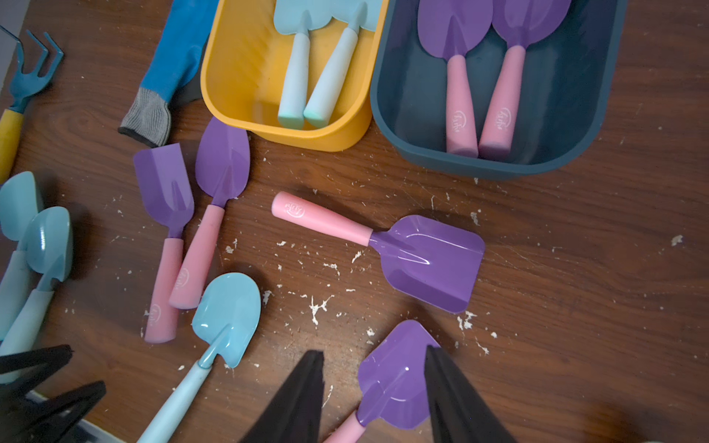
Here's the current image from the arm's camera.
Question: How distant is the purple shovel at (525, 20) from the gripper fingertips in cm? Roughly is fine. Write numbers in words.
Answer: thirty-one centimetres

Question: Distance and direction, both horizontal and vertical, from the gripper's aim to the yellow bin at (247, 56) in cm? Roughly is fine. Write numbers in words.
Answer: thirteen centimetres to the left, then twelve centimetres up

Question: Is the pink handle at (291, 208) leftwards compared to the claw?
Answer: yes

